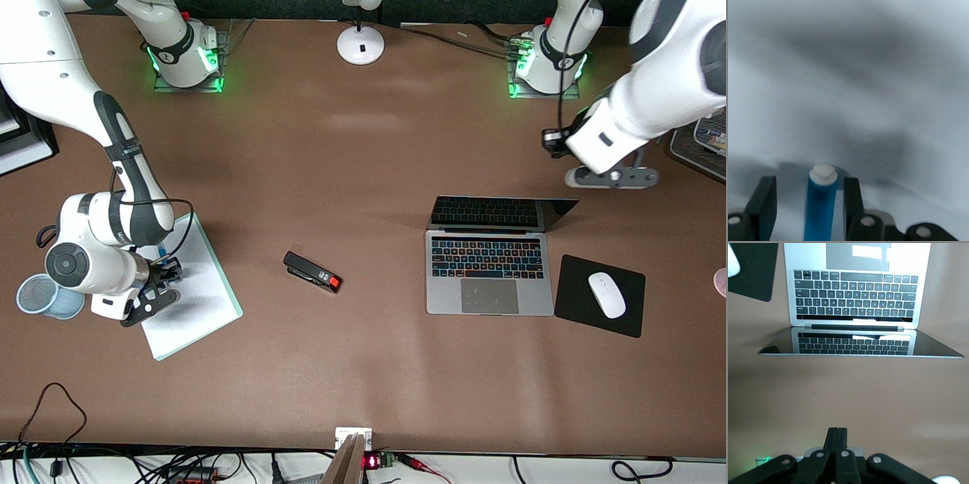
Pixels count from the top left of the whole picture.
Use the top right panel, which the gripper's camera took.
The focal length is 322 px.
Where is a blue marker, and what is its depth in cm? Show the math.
Position in the image: (818, 220)
Endpoints: (805, 220), (833, 223)
Apparent span = √((833 - 805)² + (223 - 220)²) = 28 px
Actual span ≈ 1.5 cm
Depth = focal length × actual span / apparent span = 322 × 1.5 / 28 = 17.2 cm
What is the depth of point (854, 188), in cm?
14.5
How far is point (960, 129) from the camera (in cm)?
16.6
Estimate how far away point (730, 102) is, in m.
0.17
